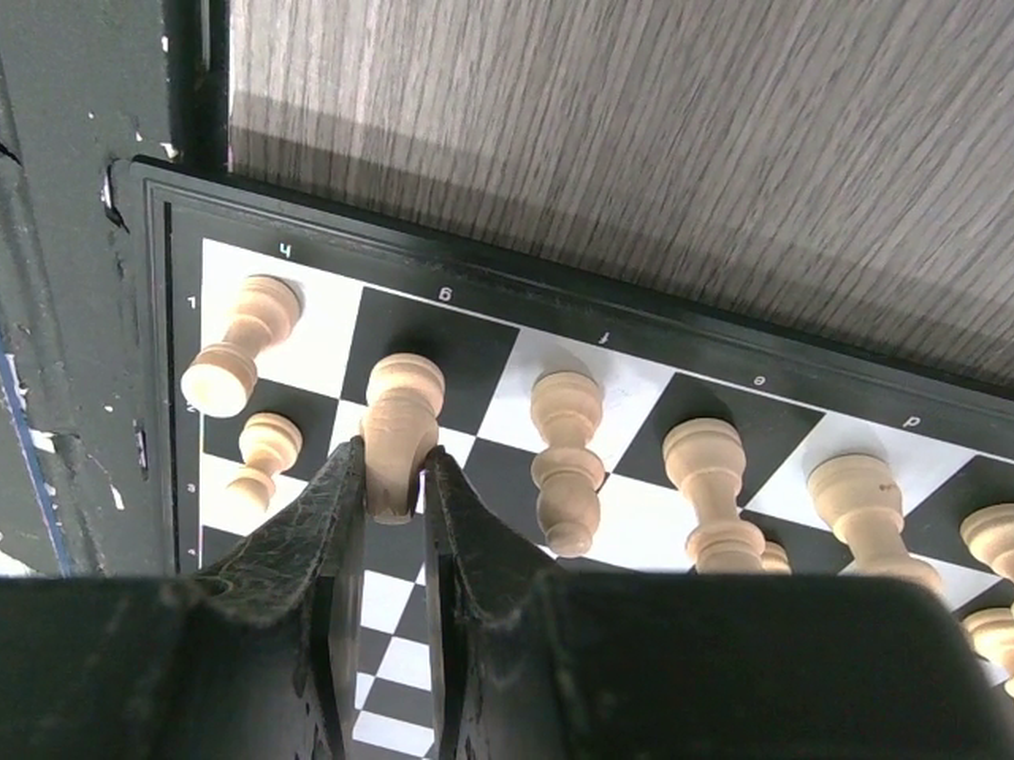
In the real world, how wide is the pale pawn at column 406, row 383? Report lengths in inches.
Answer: Around 0.6 inches.
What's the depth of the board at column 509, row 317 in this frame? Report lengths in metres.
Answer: Around 0.148 metres.
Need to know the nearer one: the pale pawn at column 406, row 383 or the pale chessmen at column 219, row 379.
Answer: The pale chessmen.
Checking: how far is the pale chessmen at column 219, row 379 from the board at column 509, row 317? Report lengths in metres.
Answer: Around 0.062 metres.
